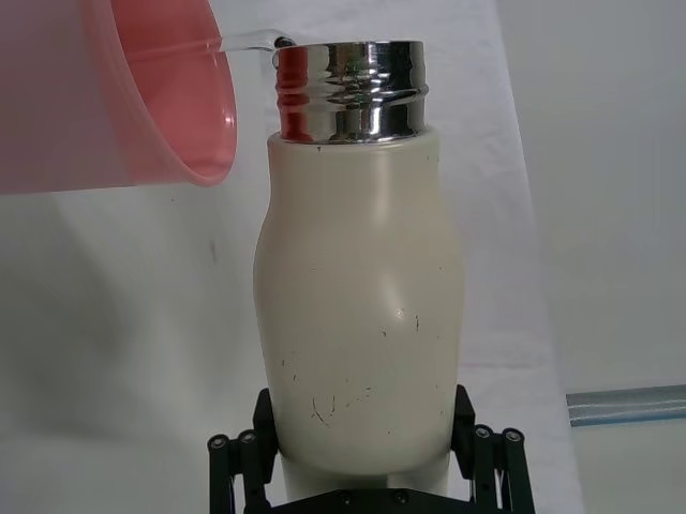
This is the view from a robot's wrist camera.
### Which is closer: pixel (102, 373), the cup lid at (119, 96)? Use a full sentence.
Checking pixel (102, 373) against the cup lid at (119, 96), the one with less depth is the cup lid at (119, 96).

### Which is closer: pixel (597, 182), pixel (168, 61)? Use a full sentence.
Checking pixel (597, 182) against pixel (168, 61), the one with less depth is pixel (168, 61).

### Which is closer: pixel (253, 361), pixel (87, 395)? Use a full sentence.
Checking pixel (253, 361) against pixel (87, 395), the one with less depth is pixel (87, 395).

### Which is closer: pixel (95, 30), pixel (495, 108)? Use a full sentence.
Checking pixel (95, 30) against pixel (495, 108), the one with less depth is pixel (95, 30).

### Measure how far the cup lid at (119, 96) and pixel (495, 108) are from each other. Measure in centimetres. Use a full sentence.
The estimated distance from pixel (495, 108) to the cup lid at (119, 96) is 52.2 centimeters.

